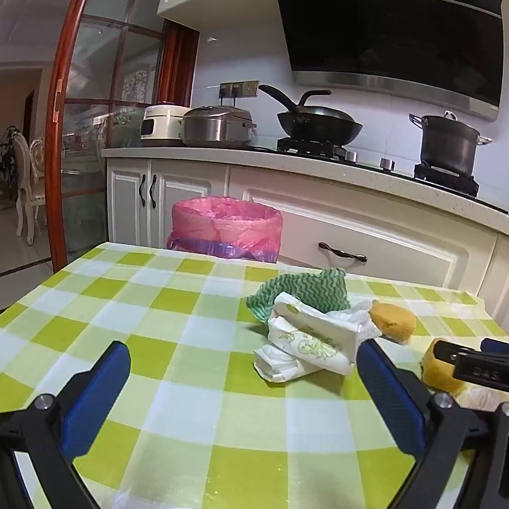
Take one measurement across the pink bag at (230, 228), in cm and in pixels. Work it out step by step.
Real span ~ 23.0 cm
Endpoints: (171, 219), (281, 236)
Span in the image = sqrt((281 - 171)**2 + (236 - 219)**2) = 111 px
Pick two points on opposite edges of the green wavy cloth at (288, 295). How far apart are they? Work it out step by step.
Real span ~ 11.2 cm
Endpoints: (245, 304), (345, 285)
Span in the image = sqrt((345 - 245)**2 + (304 - 285)**2) = 102 px
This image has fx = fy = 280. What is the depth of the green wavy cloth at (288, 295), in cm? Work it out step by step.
Distance from the camera = focal length * real span / span in the image = 280 * 11.2 / 102 = 30.7 cm
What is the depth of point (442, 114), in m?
0.774
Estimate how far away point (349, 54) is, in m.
0.776
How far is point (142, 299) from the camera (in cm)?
35.2
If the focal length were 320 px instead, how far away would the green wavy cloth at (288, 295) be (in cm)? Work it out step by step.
Distance from the camera = focal length * real span / span in the image = 320 * 11.2 / 102 = 35.1 cm
